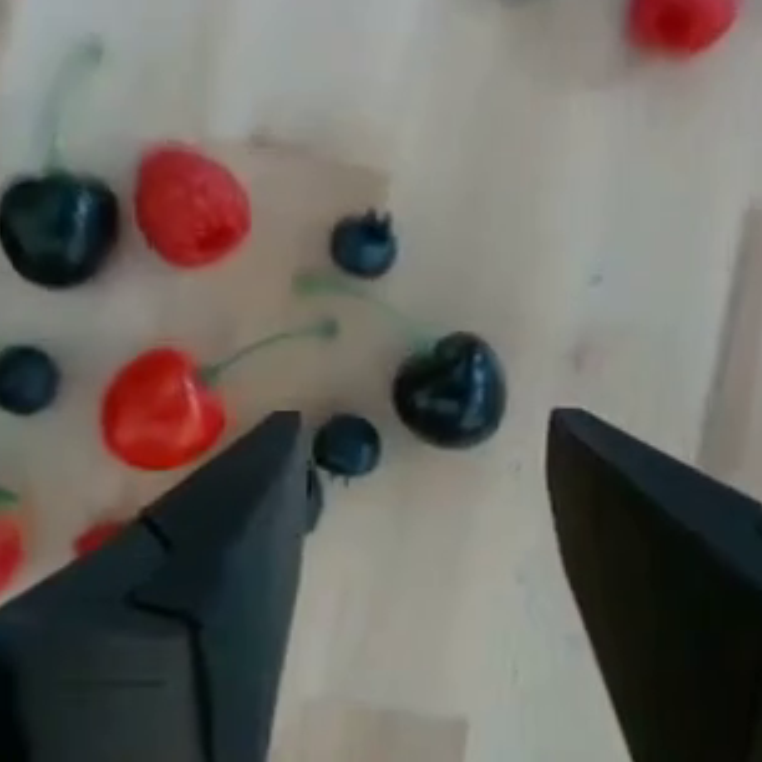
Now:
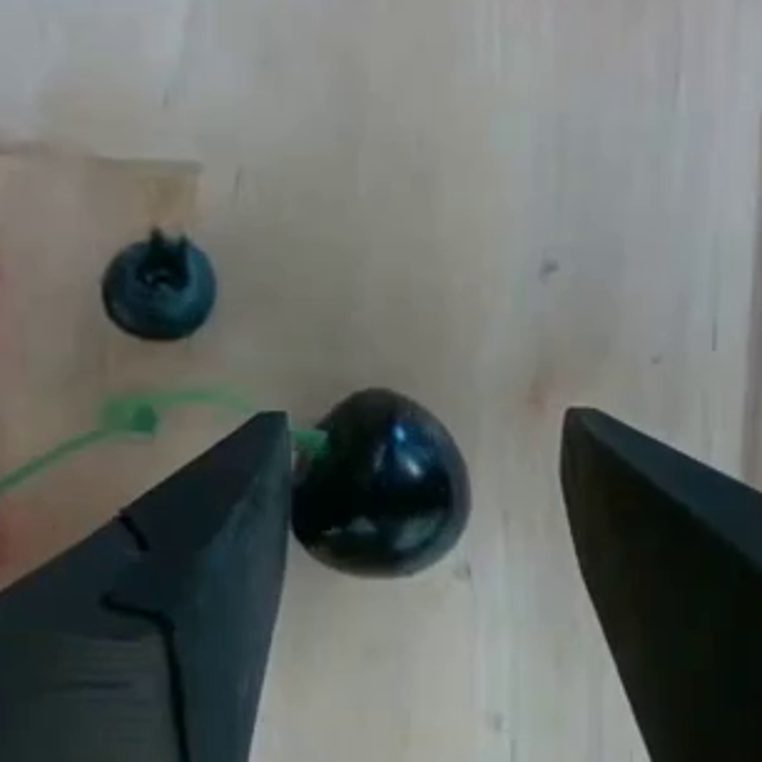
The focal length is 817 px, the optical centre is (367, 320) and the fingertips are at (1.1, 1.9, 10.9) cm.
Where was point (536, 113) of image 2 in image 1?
[602, 180]
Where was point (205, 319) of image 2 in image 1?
[389, 269]
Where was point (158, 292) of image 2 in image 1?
[364, 247]
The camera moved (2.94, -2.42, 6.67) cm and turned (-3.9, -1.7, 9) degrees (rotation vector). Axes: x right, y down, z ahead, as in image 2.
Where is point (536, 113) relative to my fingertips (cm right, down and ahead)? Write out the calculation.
Match in image 1: (602, 180)
Lens distortion: small
With the camera's turn undone = (602, 180) rotated by (3.9, 1.7, -9) degrees = (602, 83)
Disparity in x = 602 - 536 = 66 px
Pixels from centre = 602 - 367 = 235 px
Depth = (focal length * move right - pixels from centre * move ahead) / disparity = (817 * 2.94 - 235 * 6.67) / 66 = (2401.98 - 1567.45) / 66 = 834.53 / 66 = 12.6 cm
Right of the camera = (x - centre x) * depth / focal length = (536 - 367) * 12.6 / 817 = 2.6 cm
Down from the camera = (y - centre y) * depth / focal length = (113 - 320) * 12.6 / 817 = -3.2 cm
From the fingertips = (right, down, depth) - fingertips = (2.6, -3.2, 12.6) - (1.1, 1.9, 10.9) = (1.5, -5.1, 1.7) cm
Between the fingers? no
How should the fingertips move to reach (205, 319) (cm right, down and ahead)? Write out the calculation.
Match in image 1: (389, 269)
Lens distortion: small
With the camera's turn undone = (389, 269) rotated by (3.9, 1.7, -9) degrees = (401, 208)
Disparity in x = 401 - 205 = 196 px
Pixels from centre = 401 - 367 = 34 px
Depth = (focal length * move right - pixels from centre * move ahead) / disparity = (817 * 2.94 - 34 * 6.67) / 196 = (2401.98 - 226.78) / 196 = 2175.2 / 196 = 11.1 cm
Right of the camera = (x - centre x) * depth / focal length = (205 - 367) * 11.1 / 817 = -2.2 cm
Down from the camera = (y - centre y) * depth / focal length = (319 - 320) * 11.1 / 817 = 0.0 cm
From the fingertips = (right, down, depth) - fingertips = (-2.2, 0.0, 11.1) - (1.1, 1.9, 10.9) = (-3.3, -1.9, 0.2) cm
Between the fingers? maybe
